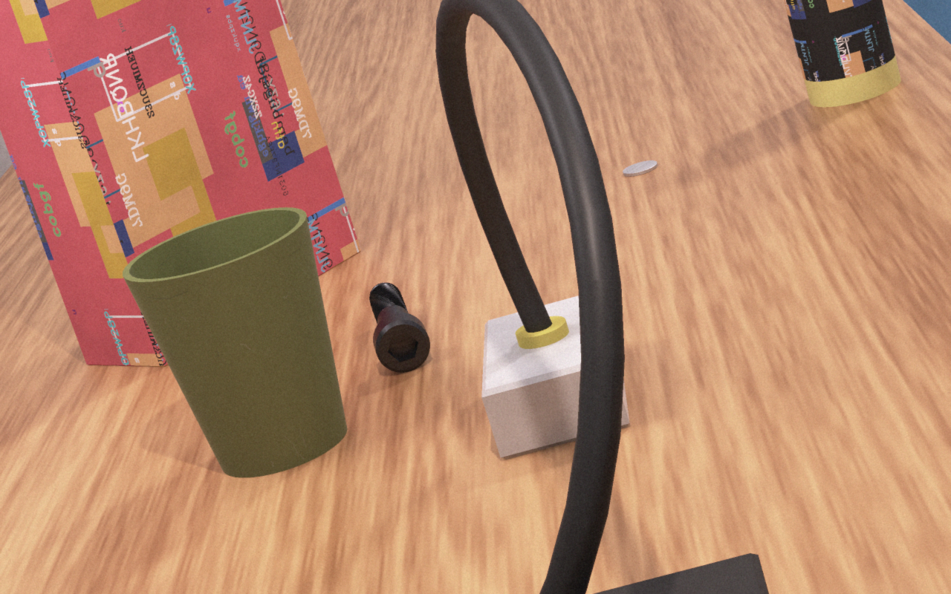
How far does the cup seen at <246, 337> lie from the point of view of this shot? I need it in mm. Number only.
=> 888
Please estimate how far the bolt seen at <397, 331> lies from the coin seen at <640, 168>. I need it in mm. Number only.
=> 261
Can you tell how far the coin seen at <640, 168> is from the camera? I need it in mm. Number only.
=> 1193
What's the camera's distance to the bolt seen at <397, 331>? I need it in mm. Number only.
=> 981
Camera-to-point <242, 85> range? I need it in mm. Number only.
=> 1146
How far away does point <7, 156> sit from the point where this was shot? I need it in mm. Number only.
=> 3453
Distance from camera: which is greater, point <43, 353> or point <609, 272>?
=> point <43, 353>
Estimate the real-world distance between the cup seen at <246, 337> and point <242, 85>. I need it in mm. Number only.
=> 288
